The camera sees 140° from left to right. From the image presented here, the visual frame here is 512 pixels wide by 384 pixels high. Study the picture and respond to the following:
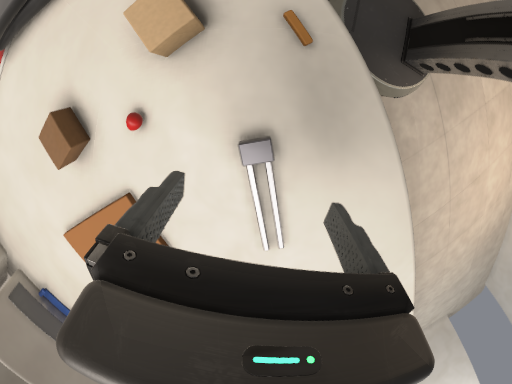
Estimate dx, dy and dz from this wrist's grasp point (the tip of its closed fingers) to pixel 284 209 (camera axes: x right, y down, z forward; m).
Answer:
(0.033, 0.016, 0.100)

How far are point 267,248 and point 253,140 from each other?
0.145m

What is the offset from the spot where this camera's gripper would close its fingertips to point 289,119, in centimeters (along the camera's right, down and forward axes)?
(3.2, -8.0, 5.2)

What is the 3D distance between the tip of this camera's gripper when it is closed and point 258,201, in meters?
0.086

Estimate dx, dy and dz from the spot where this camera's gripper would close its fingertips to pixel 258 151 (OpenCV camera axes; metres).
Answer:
(0.001, -0.046, 0.053)

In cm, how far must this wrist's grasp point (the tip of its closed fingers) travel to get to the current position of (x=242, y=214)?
10.8

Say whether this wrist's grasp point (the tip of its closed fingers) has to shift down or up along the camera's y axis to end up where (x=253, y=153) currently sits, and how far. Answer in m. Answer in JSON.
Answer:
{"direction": "up", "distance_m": 0.044}

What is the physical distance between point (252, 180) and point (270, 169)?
23 millimetres

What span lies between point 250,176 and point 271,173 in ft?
0.075

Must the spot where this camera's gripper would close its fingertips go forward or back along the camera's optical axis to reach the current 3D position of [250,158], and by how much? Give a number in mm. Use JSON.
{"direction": "forward", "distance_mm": 57}

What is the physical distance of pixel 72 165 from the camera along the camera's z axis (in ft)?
0.731

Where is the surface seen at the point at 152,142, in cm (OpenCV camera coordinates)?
(-11.8, -5.6, 21.4)

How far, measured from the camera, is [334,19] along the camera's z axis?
15.2cm

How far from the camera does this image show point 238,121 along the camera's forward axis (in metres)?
0.205

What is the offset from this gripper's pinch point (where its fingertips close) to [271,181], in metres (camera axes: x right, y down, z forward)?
(0.015, -0.017, 0.075)

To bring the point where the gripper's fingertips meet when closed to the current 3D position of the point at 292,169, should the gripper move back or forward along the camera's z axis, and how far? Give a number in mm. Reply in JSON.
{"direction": "forward", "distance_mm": 77}

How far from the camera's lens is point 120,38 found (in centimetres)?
15.5

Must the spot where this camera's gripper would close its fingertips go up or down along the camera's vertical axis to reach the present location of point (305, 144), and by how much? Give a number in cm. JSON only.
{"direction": "up", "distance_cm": 5.6}

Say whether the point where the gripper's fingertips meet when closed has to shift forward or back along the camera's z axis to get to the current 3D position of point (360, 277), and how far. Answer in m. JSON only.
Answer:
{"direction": "back", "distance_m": 0.086}

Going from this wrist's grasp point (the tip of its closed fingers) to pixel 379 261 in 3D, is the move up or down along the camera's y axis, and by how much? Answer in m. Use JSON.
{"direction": "down", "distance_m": 0.033}
